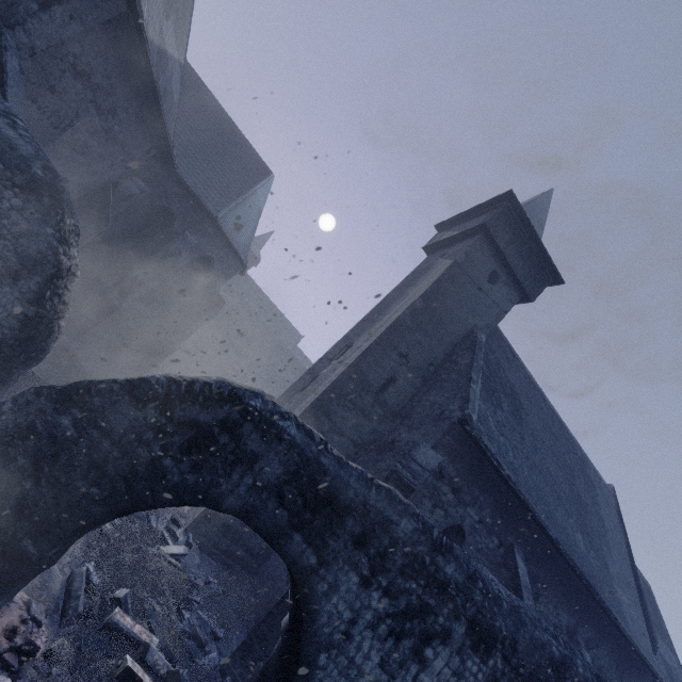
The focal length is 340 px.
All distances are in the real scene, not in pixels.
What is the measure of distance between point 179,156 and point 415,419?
14363mm

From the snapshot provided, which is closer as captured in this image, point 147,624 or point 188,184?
point 147,624

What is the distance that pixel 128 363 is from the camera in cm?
1480

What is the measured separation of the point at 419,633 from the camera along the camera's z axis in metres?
4.29

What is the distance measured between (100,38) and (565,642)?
553 inches

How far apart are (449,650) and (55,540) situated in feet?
15.5

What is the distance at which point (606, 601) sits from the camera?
1123 cm

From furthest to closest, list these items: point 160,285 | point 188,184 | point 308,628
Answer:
1. point 160,285
2. point 188,184
3. point 308,628

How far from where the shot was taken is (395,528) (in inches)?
168

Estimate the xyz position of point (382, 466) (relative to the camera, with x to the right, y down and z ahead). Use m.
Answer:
(1.17, 3.58, 9.75)

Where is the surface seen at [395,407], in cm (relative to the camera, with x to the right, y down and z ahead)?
(183, 222, 1137)

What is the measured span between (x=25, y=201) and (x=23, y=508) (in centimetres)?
359

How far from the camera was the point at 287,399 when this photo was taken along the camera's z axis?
12328mm

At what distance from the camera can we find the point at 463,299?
489 inches

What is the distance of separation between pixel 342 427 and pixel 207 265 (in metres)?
10.3

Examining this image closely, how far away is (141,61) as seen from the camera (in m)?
8.27

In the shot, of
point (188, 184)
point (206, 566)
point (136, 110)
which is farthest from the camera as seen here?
point (188, 184)

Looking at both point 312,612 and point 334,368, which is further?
point 334,368

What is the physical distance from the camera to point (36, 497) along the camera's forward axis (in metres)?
3.22

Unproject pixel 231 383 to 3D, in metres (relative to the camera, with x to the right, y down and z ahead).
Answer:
(-1.27, 0.49, 3.97)

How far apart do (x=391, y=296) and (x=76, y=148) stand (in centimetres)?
1101

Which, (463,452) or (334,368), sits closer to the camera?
(463,452)

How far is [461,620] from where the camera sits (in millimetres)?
4449
